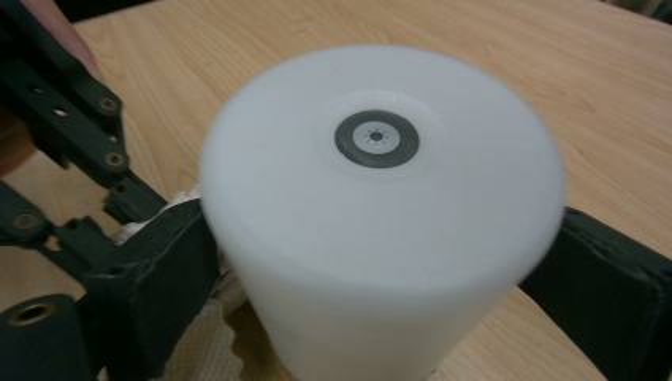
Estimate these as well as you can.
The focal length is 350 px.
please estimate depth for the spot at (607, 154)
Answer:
Depth: 0.237 m.
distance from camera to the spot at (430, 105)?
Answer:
Roughly 0.082 m.
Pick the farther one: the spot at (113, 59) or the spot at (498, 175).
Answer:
The farther one is the spot at (113, 59).
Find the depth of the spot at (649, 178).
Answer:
I'd say 0.223 m.
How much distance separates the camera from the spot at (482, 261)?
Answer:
0.058 m or so.
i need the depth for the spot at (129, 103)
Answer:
Depth: 0.285 m.
